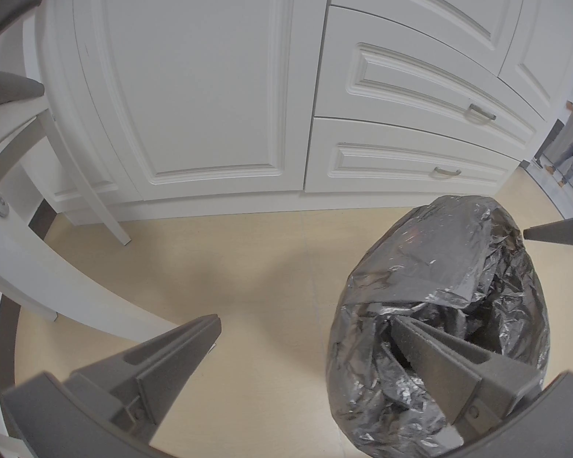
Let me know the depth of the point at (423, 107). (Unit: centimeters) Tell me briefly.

The depth of the point at (423, 107) is 27 cm.

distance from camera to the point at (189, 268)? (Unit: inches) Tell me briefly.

The depth of the point at (189, 268) is 16 in.

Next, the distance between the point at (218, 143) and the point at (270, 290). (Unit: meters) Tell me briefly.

The real-world distance between the point at (218, 143) and the point at (270, 290) is approximately 0.31 m.

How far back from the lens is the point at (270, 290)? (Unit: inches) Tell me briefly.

From the viewpoint of this photo, the point at (270, 290) is 15 in away.

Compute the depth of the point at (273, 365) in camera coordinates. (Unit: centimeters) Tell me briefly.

Seen from the camera, the point at (273, 365) lies at a depth of 30 cm.

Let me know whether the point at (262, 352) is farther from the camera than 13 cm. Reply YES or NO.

YES

